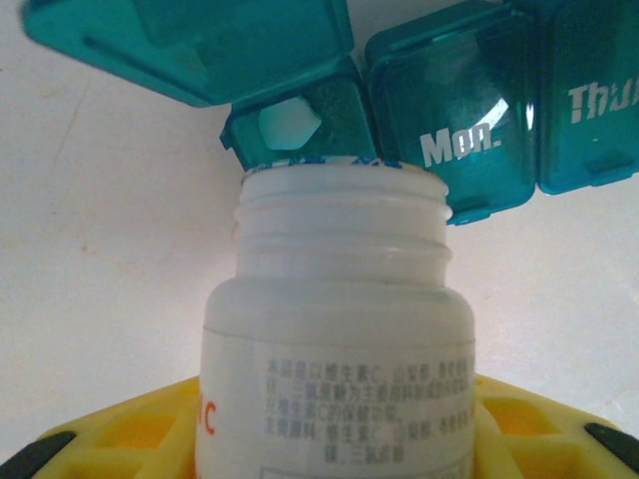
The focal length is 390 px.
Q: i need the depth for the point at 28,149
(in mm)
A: 97 mm
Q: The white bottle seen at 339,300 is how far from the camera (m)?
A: 0.054 m
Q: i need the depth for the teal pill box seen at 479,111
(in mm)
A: 78 mm
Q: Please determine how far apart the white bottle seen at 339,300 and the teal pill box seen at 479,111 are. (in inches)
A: 2.0 in
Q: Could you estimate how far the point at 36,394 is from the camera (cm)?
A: 16.7 cm
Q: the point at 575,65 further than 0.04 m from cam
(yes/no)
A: yes
